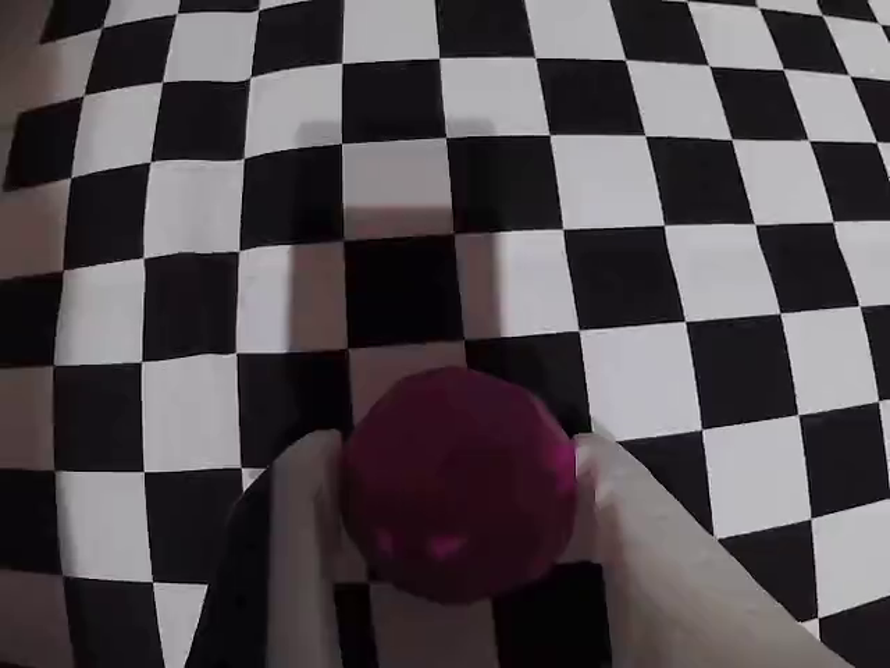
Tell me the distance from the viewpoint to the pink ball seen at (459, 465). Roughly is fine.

11 cm

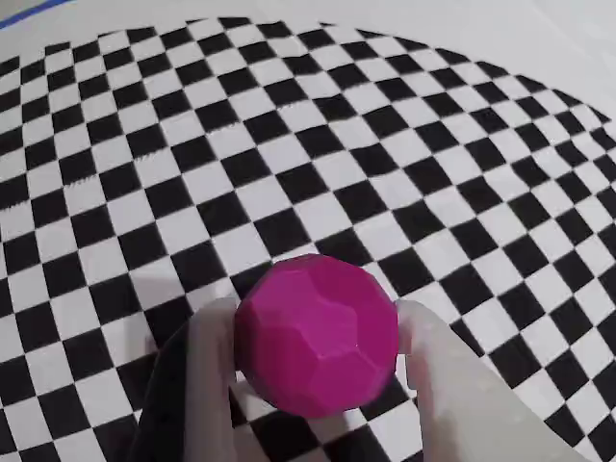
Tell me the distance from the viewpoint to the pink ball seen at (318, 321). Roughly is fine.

11 cm

